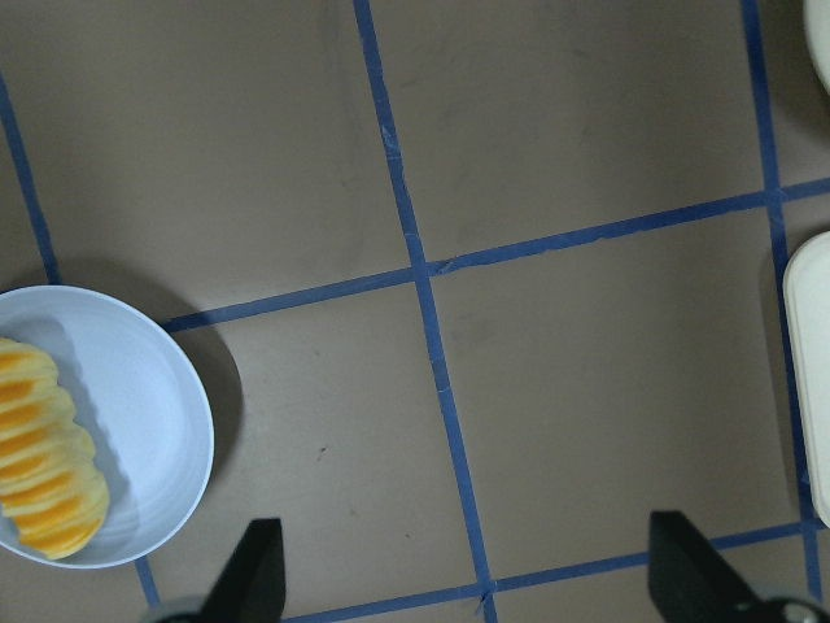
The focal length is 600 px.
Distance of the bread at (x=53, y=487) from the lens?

~15.4 inches

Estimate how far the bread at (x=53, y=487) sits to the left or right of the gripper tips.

Left: 9.9 inches

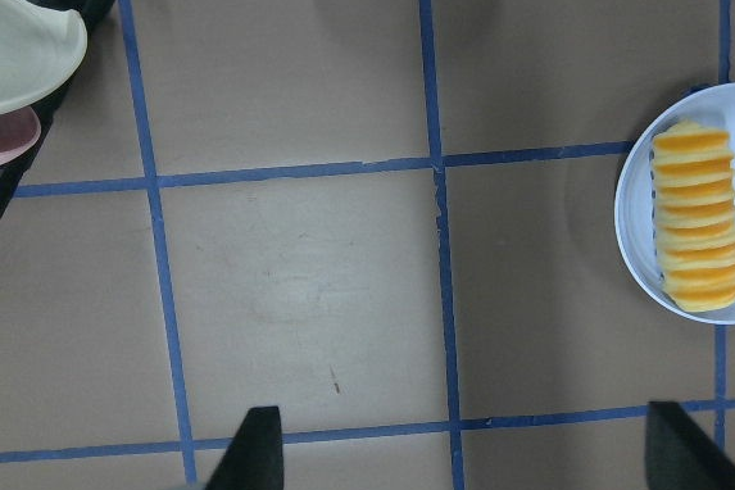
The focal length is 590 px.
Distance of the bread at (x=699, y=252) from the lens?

~18.3 inches

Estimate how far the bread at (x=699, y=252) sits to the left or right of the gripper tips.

Right: 8.2 inches

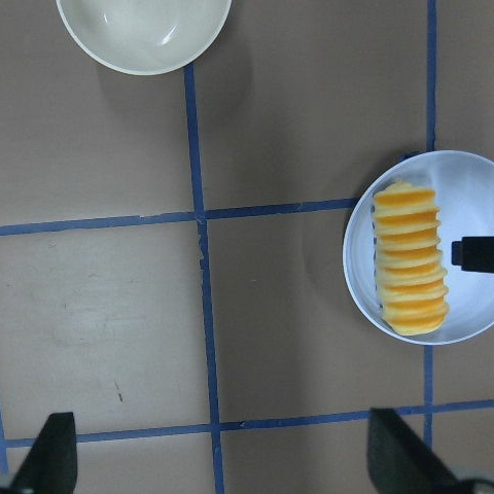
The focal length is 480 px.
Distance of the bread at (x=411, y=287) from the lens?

~18.3 inches

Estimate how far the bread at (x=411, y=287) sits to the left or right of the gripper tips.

Right: 8.2 inches

